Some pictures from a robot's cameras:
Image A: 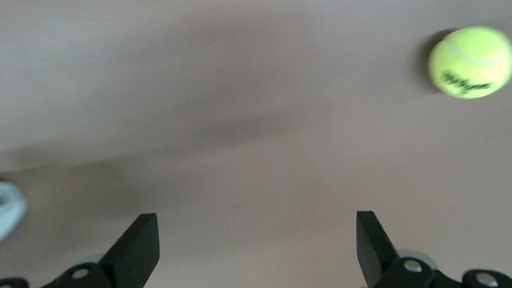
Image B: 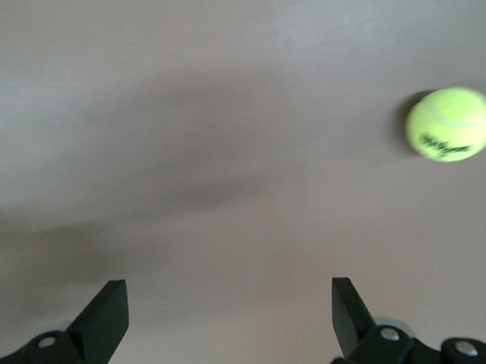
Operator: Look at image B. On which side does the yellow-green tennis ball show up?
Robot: Right
